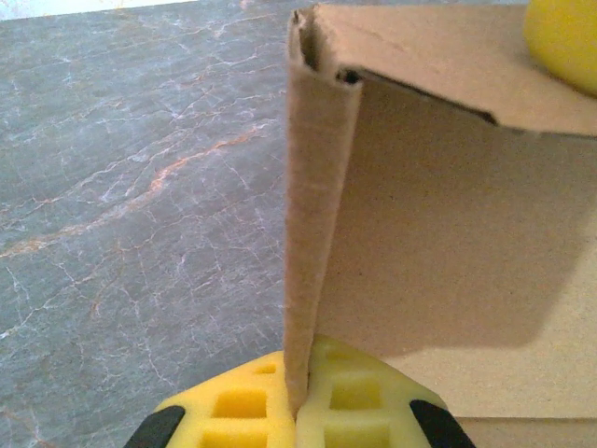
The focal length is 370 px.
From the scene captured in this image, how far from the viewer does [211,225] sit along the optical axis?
204mm

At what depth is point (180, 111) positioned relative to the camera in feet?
0.890

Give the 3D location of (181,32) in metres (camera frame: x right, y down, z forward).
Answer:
(-0.109, -0.186, 0.352)

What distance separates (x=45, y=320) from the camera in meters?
0.170

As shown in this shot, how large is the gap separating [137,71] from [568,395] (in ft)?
1.142

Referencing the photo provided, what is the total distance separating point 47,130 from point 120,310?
0.167 meters

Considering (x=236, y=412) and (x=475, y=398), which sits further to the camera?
(x=475, y=398)

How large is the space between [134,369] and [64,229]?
0.318 feet

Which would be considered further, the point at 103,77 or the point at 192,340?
the point at 103,77

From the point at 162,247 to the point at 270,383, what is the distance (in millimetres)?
141

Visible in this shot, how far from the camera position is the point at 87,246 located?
19.5 centimetres

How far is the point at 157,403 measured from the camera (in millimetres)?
147

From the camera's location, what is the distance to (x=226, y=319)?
170 mm

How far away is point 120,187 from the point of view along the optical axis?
0.223 metres

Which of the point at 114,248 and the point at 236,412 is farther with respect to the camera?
the point at 114,248

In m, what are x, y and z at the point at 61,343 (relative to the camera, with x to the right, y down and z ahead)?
(-0.104, 0.053, 0.163)

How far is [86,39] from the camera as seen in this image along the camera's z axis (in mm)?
345

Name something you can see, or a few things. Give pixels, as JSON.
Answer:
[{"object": "paper box", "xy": [438, 234]}]
